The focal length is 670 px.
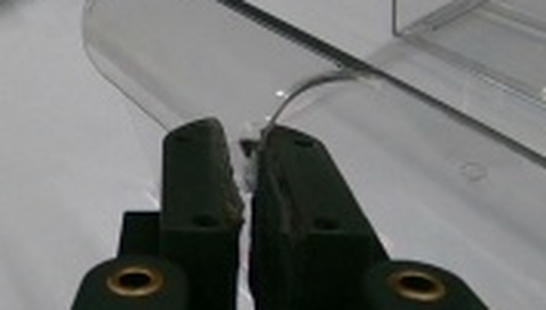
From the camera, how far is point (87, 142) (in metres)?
0.255

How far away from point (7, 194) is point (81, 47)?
0.101 m

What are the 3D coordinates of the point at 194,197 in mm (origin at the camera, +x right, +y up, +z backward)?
(-10, -6, -87)

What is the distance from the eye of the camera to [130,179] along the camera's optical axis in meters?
0.237

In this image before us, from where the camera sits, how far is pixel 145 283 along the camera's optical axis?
7.3 centimetres

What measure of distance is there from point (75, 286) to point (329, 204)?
0.139 metres

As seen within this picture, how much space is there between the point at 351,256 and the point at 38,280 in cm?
15.2

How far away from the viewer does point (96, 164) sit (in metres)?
0.245

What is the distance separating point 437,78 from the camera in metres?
0.262

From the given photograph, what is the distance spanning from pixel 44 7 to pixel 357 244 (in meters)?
0.314

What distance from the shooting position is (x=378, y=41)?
0.918ft

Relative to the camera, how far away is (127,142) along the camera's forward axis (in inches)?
9.96

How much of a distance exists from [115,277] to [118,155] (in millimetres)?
182

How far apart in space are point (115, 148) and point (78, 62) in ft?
0.235

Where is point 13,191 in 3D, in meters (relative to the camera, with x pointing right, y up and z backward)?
(-0.096, -0.014, -0.238)

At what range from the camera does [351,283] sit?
0.268 ft

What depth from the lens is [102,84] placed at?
0.937 ft

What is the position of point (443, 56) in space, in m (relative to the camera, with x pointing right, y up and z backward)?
(0.065, 0.038, -0.270)
